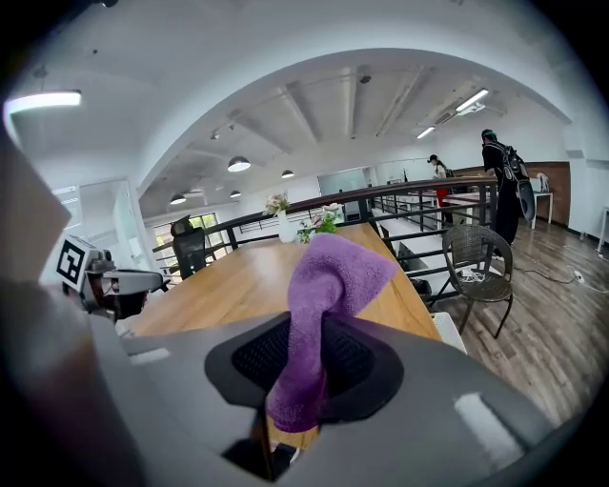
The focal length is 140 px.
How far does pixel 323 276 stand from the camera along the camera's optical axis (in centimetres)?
10.7

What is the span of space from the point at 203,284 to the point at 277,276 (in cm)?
37.0

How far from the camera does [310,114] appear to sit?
350.5 centimetres

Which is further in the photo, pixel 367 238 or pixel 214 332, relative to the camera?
pixel 367 238

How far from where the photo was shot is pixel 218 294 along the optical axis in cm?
44.4

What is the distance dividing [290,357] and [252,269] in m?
0.563

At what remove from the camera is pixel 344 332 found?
73 millimetres

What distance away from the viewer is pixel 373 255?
106 millimetres

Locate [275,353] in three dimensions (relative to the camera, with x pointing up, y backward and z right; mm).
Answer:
(-71, -79, -19)

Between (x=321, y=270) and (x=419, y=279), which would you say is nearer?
(x=321, y=270)

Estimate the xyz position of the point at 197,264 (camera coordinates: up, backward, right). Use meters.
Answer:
(-0.203, -1.195, -1.024)

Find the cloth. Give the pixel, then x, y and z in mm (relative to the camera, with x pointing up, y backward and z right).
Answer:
[319,314], at (-51, -97, 11)

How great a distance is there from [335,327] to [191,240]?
5.061 feet

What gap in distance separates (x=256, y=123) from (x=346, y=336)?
4.959 m

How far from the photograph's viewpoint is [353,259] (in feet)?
0.348

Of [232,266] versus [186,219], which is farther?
[186,219]

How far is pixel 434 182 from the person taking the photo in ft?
2.514

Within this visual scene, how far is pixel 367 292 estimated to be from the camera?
0.334 feet
